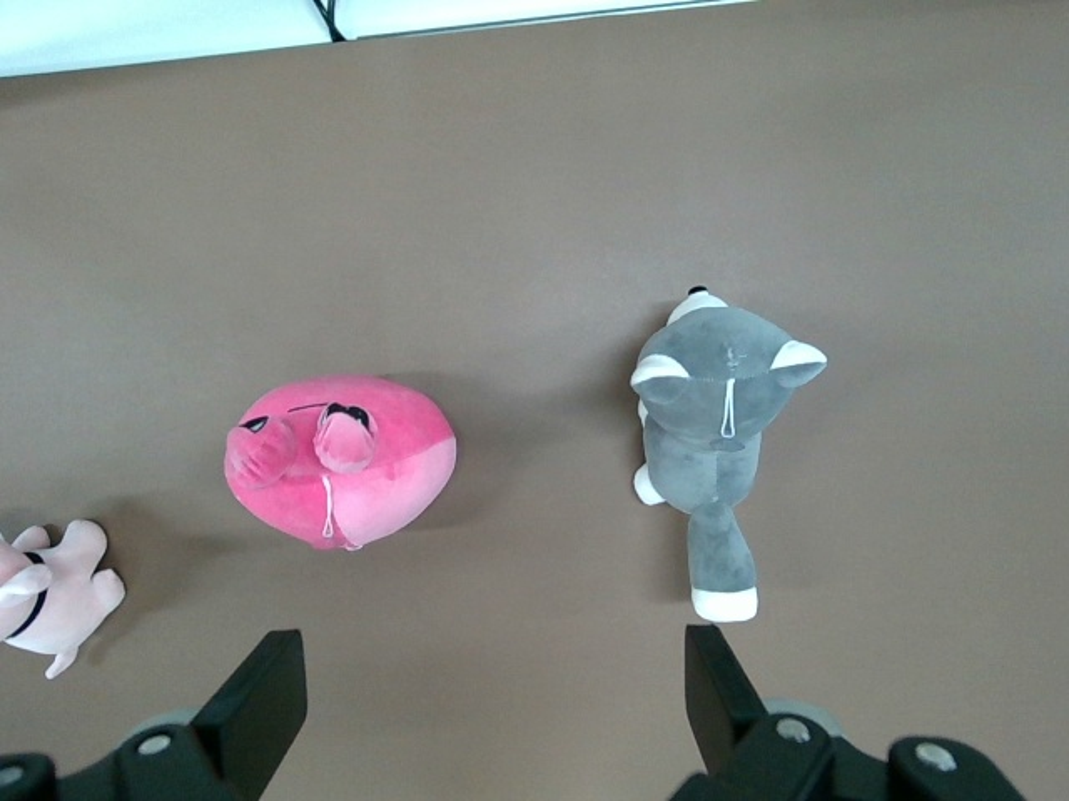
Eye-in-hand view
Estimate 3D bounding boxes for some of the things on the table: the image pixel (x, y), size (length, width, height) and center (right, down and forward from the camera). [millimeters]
pink plush toy: [334, 461], [146, 136, 198], [-145, 49, 531] mm
gray plush dog: [709, 382], [257, 127, 160], [131, 43, 541] mm

